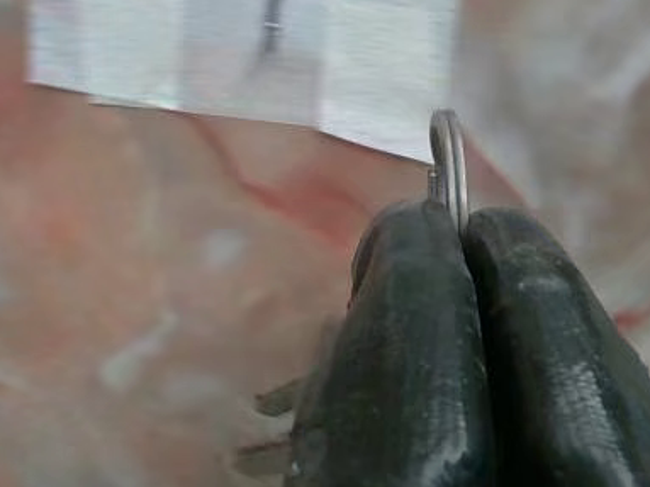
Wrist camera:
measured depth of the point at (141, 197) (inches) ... 7.3
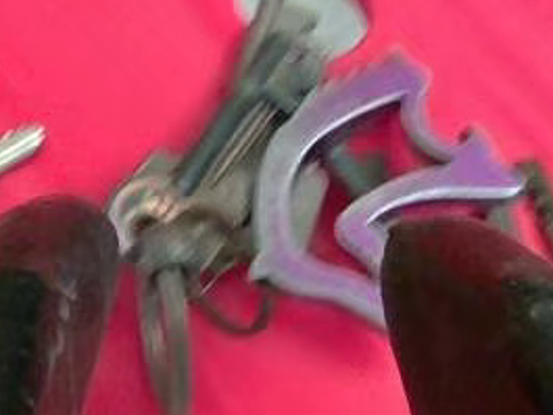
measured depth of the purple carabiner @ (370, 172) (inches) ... 6.7
